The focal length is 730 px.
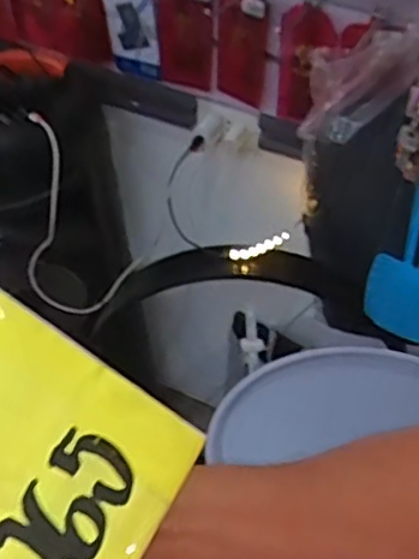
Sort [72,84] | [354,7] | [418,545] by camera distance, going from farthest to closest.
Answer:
[72,84] > [354,7] > [418,545]

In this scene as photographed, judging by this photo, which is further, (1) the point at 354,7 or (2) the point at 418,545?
(1) the point at 354,7

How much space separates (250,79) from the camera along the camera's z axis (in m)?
1.112

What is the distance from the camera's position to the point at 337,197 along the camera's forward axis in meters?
1.213

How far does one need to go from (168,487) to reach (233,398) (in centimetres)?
112.5

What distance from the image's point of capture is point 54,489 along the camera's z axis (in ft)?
0.580

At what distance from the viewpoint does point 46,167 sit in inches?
42.45

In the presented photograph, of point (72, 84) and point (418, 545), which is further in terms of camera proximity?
point (72, 84)

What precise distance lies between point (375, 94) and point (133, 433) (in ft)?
2.892

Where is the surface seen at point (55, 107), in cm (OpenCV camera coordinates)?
(-23.9, -26.6, 120.9)

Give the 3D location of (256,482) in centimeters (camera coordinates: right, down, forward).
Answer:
(2.5, 11.0, 38.7)

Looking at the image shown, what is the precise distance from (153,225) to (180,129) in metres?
0.210

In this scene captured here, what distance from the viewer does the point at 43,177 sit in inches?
42.83

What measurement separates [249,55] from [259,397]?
572 millimetres

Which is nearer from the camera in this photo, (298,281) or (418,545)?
(418,545)

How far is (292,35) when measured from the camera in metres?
1.072

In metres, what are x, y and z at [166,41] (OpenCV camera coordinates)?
(-0.060, -0.344, 1.121)

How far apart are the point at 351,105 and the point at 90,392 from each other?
0.877 metres

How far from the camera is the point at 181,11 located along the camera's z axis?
3.484 ft

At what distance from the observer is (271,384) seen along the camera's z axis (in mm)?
1279

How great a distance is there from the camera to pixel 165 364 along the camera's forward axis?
1.729m

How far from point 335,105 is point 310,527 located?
0.733m

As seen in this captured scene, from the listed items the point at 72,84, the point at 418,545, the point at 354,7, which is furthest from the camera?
the point at 72,84
